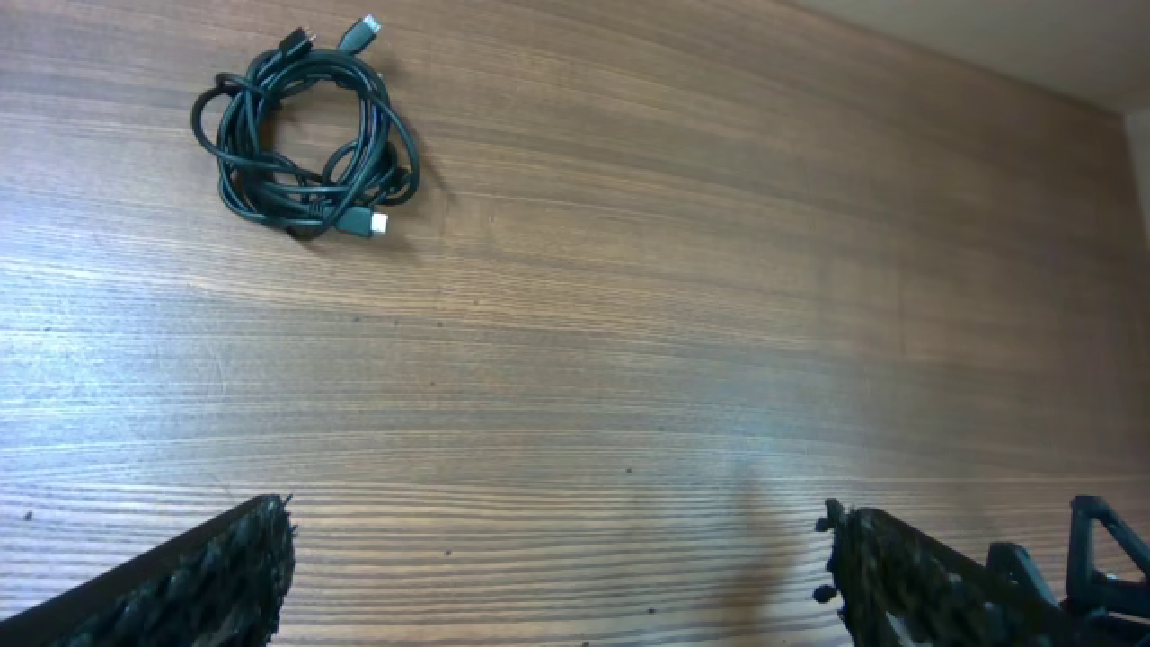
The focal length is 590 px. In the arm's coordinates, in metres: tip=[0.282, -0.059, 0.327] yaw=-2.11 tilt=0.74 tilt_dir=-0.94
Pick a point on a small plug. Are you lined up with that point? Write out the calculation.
Small plug: at (356, 38)
Going straight down, the gripper lands at: (411, 469)
Offset right in the image ≈ -0.063 m
Offset up in the image ≈ 0.299 m
Image right, in the arm's axes = (cos(yaw), sin(yaw)) = (cos(-2.11), sin(-2.11)) = (-0.513, -0.858)
Image up, in the arm's axes = (-sin(yaw), cos(yaw)) = (0.858, -0.513)
Move = offset right × image right + offset up × image up = -0.063 × (-0.513, -0.858) + 0.299 × (0.858, -0.513) = (0.289, -0.099) m
Goal = tip + move = (0.282, -0.059) + (0.289, -0.099) = (0.571, -0.158) m
Length of the move = √(0.289² + (-0.099)²) = 0.305 m
Lined up (within 0.02 m)? 0.305 ≥ 0.02, so no
